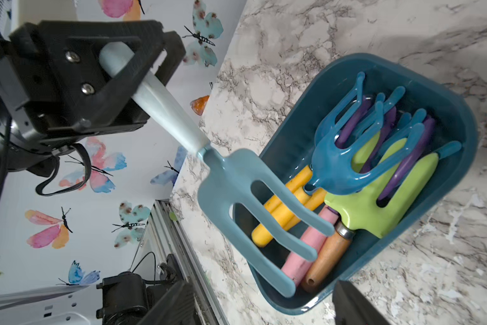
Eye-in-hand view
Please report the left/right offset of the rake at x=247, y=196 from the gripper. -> 0.8 centimetres to the left
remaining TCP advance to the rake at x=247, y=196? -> 6.7 centimetres
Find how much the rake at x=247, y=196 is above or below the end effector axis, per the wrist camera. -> 0.6 centimetres up
